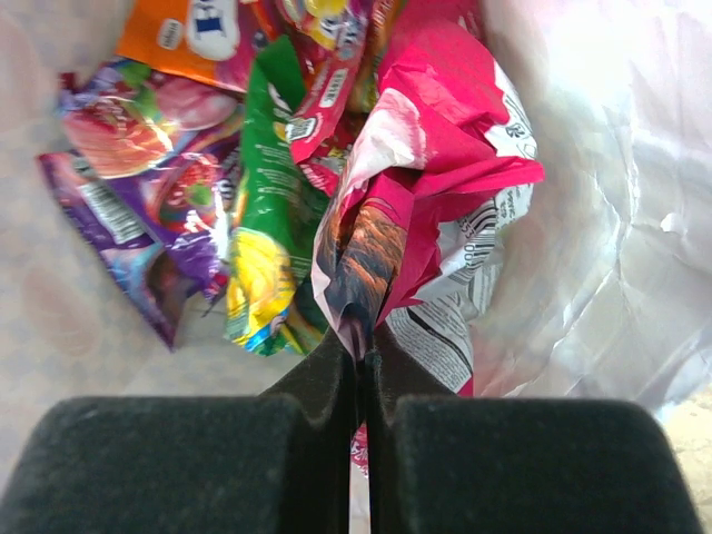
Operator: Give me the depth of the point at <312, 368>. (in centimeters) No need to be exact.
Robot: 9 cm
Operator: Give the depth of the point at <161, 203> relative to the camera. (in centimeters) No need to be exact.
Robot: 25 cm
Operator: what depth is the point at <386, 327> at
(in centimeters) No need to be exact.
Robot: 12 cm
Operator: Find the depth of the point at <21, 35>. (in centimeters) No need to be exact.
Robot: 18 cm
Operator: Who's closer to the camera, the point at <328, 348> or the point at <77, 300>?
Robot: the point at <328, 348>
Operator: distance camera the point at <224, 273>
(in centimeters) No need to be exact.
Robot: 26 cm
